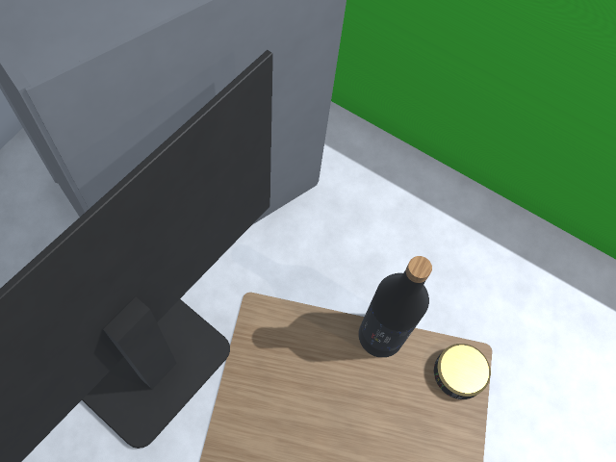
Depth-wise, which is further back, the bottle at 396,309 or point 465,369?
point 465,369
Do you think the can at 462,372 or the monitor at 98,299 is closer to the camera?
the monitor
how far away is point 315,272 from the camera in this shot
I need it in centimeters. Roughly is fine.
113 centimeters
nearer the camera? point 331,156 or point 176,317
point 176,317
How far into the scene is point 569,297, counting from the camera in centimeters? Roughly is fine.
114 centimeters
What's the straight distance from the bottle at 396,309 over to the can at 462,372 in centimeters? Roughly is fine.
22 centimeters
Tell me the distance from the viewpoint to point 551,287. I need it in centimeters. Roughly is fine.
114 centimeters
